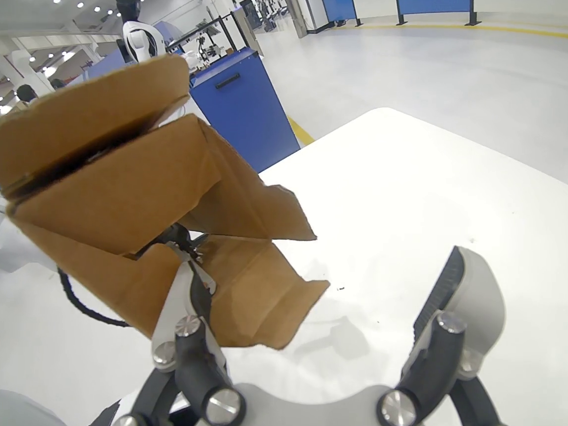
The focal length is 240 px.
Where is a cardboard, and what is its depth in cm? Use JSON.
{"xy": [93, 193], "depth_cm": 8.4}
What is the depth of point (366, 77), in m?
2.651
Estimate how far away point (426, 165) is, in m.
0.480
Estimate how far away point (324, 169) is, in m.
0.593
